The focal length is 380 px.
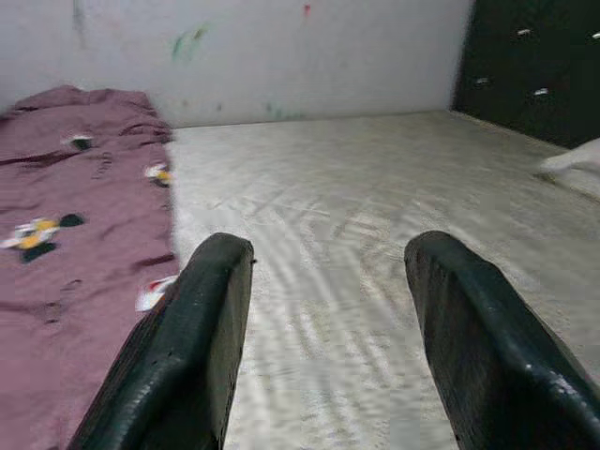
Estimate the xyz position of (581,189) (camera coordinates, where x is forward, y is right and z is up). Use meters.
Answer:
(0.946, 0.698, 0.077)

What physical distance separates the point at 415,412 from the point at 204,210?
0.569 m

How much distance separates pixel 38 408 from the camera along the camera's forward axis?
1.281 feet

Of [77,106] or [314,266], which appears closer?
[314,266]

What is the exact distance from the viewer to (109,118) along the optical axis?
111.6 centimetres

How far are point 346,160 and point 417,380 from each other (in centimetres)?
74.2

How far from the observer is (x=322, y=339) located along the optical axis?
51.4cm

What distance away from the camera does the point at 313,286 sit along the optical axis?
612 mm

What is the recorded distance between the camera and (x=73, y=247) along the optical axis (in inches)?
25.78

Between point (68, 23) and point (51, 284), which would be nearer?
point (51, 284)

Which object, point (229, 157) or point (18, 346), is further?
point (229, 157)

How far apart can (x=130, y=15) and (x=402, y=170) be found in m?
0.947

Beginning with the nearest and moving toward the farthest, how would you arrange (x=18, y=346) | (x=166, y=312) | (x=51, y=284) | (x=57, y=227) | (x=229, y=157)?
1. (x=166, y=312)
2. (x=18, y=346)
3. (x=51, y=284)
4. (x=57, y=227)
5. (x=229, y=157)

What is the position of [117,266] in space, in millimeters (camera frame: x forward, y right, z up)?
(602, -289, -72)

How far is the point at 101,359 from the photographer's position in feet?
1.472

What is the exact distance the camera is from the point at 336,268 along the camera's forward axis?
2.142ft

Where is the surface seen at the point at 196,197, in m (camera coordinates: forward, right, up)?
(0.872, -0.237, 0.054)

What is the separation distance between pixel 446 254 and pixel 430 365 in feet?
0.092

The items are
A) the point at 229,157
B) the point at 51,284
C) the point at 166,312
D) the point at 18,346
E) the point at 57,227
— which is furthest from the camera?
the point at 229,157

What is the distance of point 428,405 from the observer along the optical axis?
43.3cm

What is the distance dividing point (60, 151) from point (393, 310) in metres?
0.896

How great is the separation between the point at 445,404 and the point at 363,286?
541mm

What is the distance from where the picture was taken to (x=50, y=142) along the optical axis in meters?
0.989
